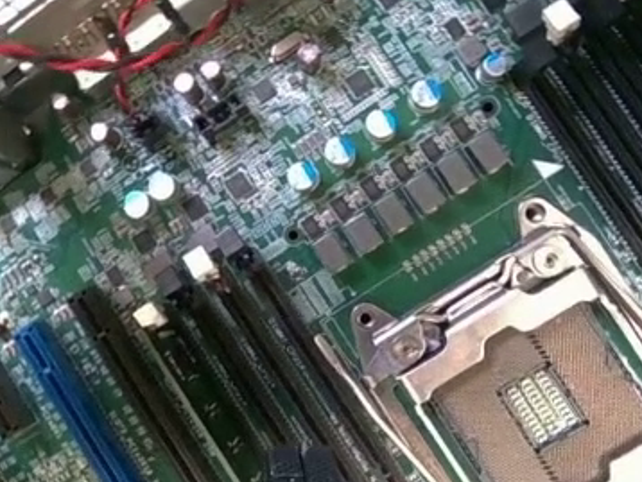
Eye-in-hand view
1. What depth does the camera see the metal processor socket at pixel (555, 384) at?
204 millimetres
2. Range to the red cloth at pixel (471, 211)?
no red cloth in view
3. Measure the straight-line distance from the surface at (603, 434) to the surface at (122, 285).
145 millimetres
4. For the log: distance between the surface at (424, 400) and the surface at (230, 327)?
59 millimetres
